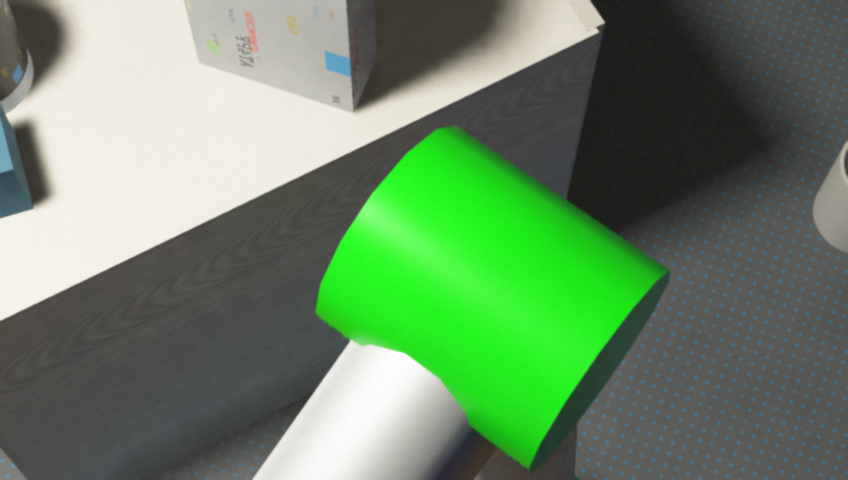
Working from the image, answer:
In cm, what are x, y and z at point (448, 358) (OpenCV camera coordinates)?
(0.7, 3.5, 46.9)

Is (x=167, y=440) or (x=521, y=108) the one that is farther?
(x=167, y=440)

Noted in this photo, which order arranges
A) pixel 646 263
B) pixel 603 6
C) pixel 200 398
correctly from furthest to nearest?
pixel 603 6 → pixel 200 398 → pixel 646 263

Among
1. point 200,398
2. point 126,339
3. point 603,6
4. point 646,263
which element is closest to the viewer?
point 646,263

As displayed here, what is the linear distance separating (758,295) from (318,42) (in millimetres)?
549

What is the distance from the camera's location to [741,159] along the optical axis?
1318 millimetres

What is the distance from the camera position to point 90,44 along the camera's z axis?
92.9 centimetres

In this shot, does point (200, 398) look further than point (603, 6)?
No

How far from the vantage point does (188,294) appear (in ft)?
3.14

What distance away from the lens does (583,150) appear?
1.32 meters

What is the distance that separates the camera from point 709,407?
1234mm

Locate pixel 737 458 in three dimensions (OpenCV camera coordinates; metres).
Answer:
(0.238, 0.166, 1.218)

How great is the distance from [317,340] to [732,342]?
1.106ft

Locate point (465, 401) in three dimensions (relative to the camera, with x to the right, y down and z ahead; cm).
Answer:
(1.2, 4.8, 47.5)

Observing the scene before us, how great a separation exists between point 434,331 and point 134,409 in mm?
644

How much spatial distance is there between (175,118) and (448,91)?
0.16 meters

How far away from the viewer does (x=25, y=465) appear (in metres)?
1.07

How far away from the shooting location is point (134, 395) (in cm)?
105.3

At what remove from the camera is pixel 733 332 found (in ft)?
4.13

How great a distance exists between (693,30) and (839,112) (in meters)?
0.14

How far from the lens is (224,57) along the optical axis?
906 millimetres

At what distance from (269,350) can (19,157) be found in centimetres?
27.6

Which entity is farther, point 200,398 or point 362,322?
point 200,398
